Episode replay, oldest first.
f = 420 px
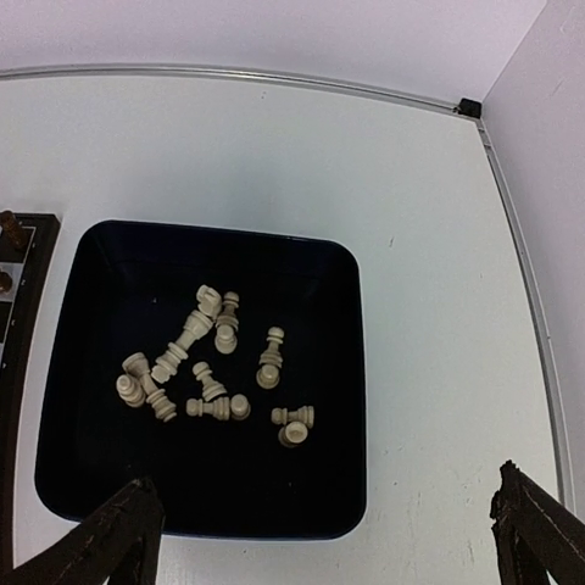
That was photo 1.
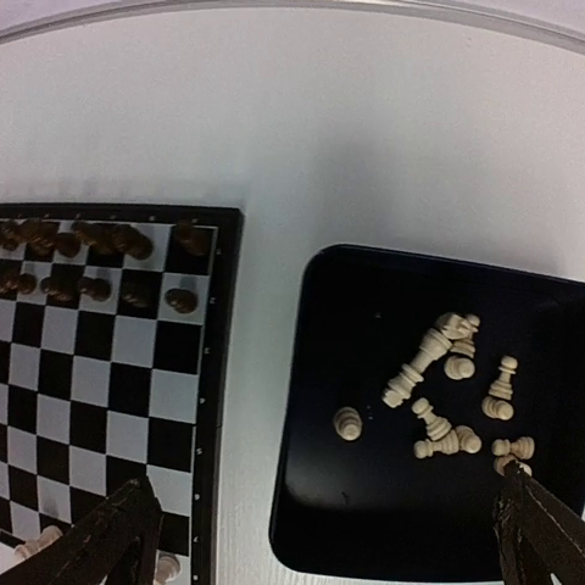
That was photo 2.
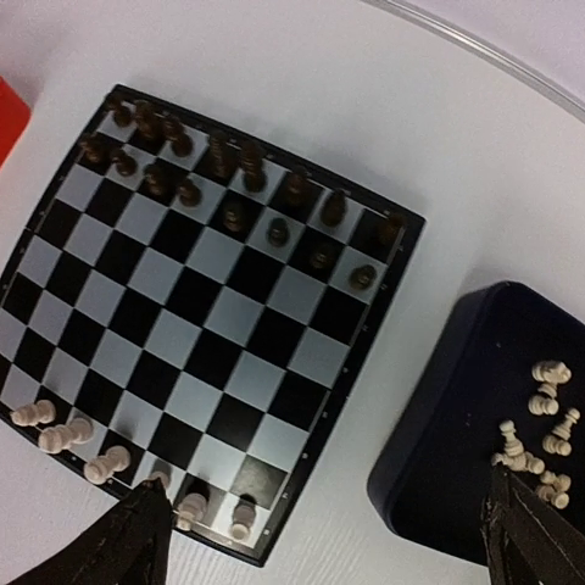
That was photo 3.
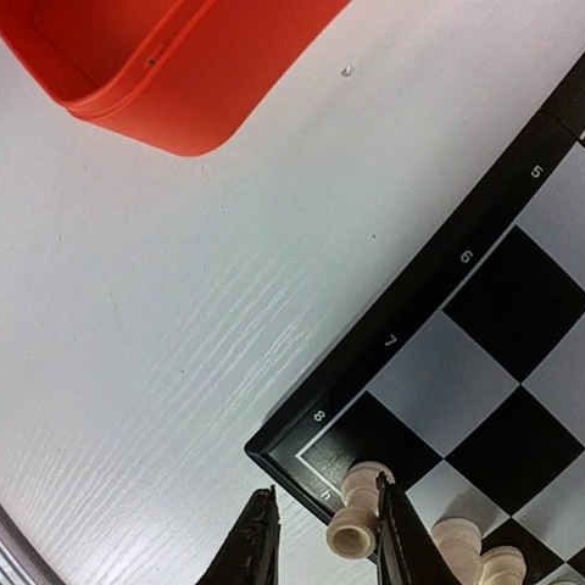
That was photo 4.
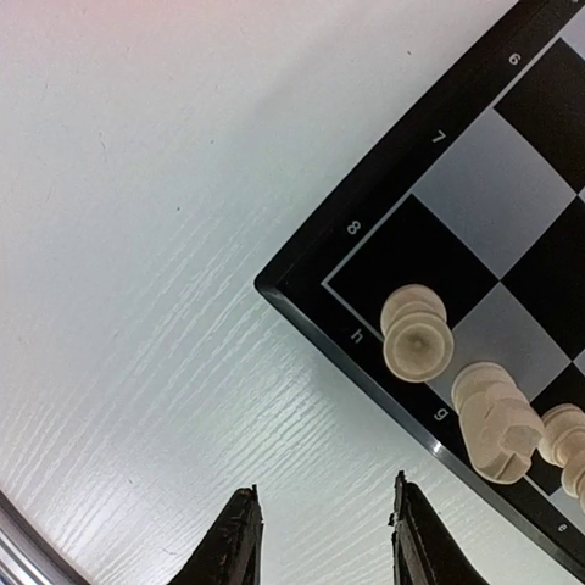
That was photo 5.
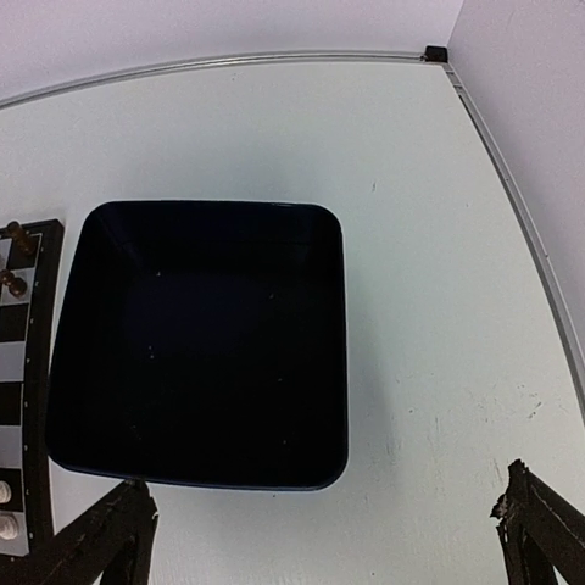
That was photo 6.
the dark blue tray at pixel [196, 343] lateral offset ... Left by 91 millimetres
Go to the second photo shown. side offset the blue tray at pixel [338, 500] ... Right by 9 millimetres
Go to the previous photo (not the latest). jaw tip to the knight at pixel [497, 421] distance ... 47 millimetres
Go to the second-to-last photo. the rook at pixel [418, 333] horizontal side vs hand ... Right
